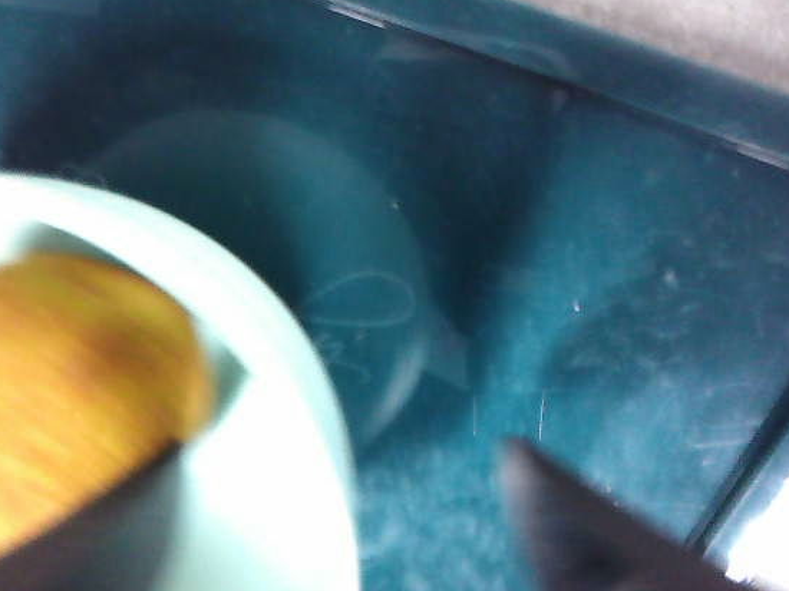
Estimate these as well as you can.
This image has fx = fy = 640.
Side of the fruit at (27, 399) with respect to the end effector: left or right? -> left
